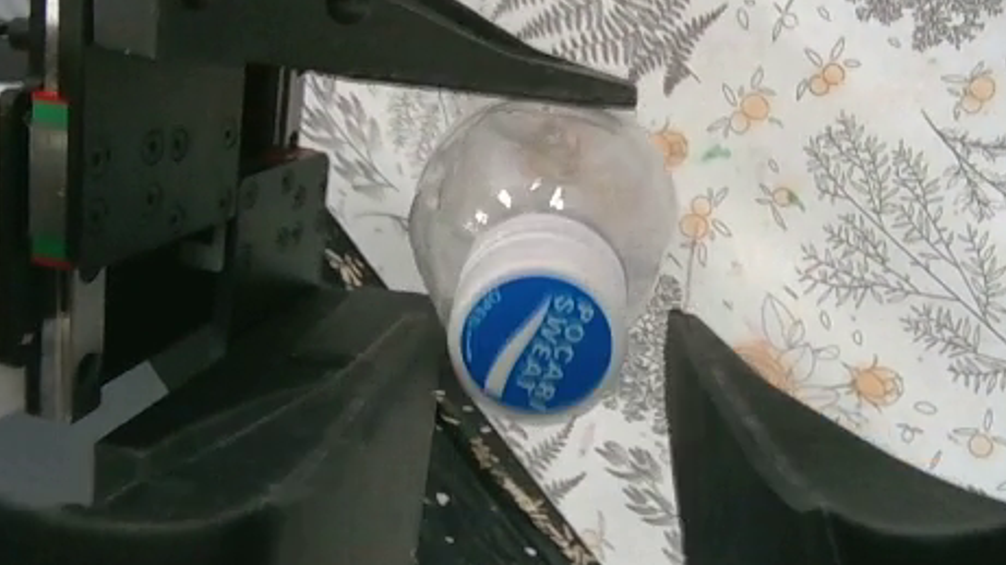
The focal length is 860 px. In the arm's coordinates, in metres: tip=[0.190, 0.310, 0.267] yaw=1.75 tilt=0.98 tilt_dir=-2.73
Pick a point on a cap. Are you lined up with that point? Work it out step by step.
Cap: pixel (537, 334)
Where the gripper would land if it went straight down: (551, 333)
Offset right in the image ≈ 0.002 m
Offset up in the image ≈ 0.001 m
Image right, in the arm's axes = (cos(yaw), sin(yaw)) = (cos(1.75), sin(1.75)) = (-0.178, 0.984)
Image up, in the arm's axes = (-sin(yaw), cos(yaw)) = (-0.984, -0.178)
Move = offset right * image right + offset up * image up = 0.002 * (-0.178, 0.984) + 0.001 * (-0.984, -0.178) = (-0.001, 0.002) m
New position = tip + move = (0.190, 0.310) + (-0.001, 0.002) = (0.189, 0.312) m
Length of the move = sqrt((-0.001)^2 + 0.002^2) = 0.002 m
Lined up (within 0.02 m)? 0.002 < 0.02, so yes
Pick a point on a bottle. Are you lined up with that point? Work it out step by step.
Bottle: pixel (542, 219)
Where the gripper would land if it went straight down: (551, 333)
Offset right in the image ≈ -0.003 m
Offset up in the image ≈ 0.020 m
Image right, in the arm's axes = (cos(yaw), sin(yaw)) = (cos(1.75), sin(1.75)) = (-0.178, 0.984)
Image up, in the arm's axes = (-sin(yaw), cos(yaw)) = (-0.984, -0.178)
Move = offset right * image right + offset up * image up = -0.003 * (-0.178, 0.984) + 0.020 * (-0.984, -0.178) = (-0.019, -0.007) m
New position = tip + move = (0.190, 0.310) + (-0.019, -0.007) = (0.171, 0.303) m
Length of the move = sqrt((-0.019)^2 + (-0.007)^2) = 0.02025 m
Lined up (within 0.02 m)? 0.02025 >= 0.02, so no
